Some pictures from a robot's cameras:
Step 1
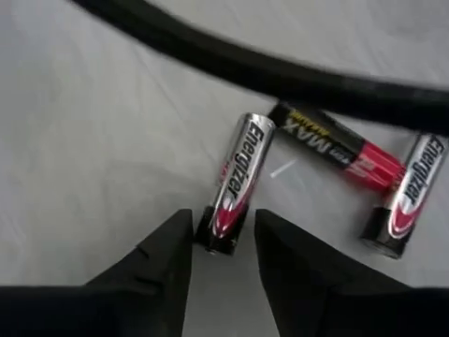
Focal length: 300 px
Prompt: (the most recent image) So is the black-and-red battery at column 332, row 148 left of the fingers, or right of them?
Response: right

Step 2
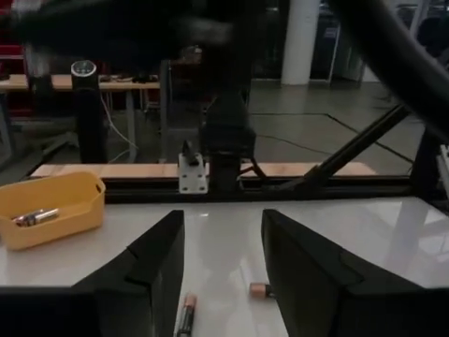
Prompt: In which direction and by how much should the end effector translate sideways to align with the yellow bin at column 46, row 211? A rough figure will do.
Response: 24 centimetres to the left

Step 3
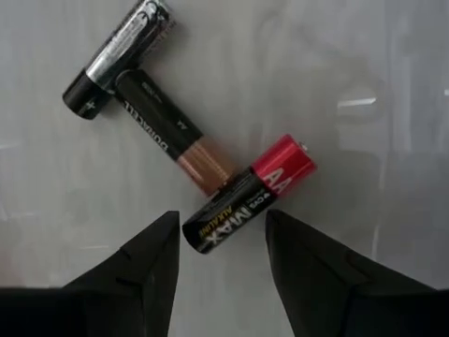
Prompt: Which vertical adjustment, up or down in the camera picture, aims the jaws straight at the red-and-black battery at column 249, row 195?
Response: up

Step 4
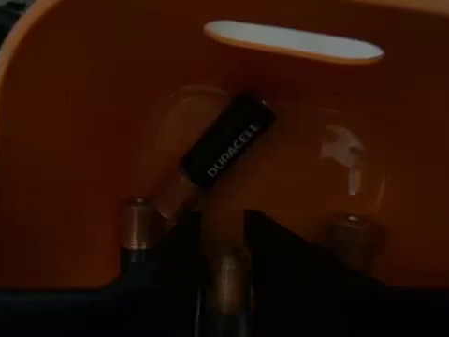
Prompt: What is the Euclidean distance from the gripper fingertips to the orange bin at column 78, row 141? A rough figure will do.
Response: around 6 centimetres

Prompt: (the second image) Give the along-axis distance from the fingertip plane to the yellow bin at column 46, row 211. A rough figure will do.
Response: around 33 centimetres

